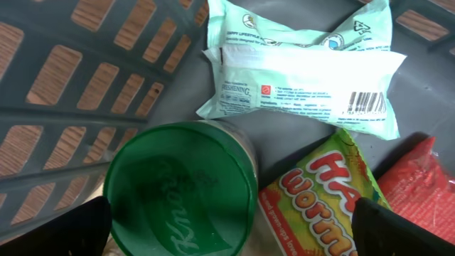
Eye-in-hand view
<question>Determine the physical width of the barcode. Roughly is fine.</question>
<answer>Approximately 11 millimeters.</answer>
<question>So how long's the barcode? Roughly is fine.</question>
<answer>Approximately 19 millimeters.</answer>
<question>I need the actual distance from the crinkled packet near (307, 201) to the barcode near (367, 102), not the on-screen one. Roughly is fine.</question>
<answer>Approximately 61 millimeters.</answer>
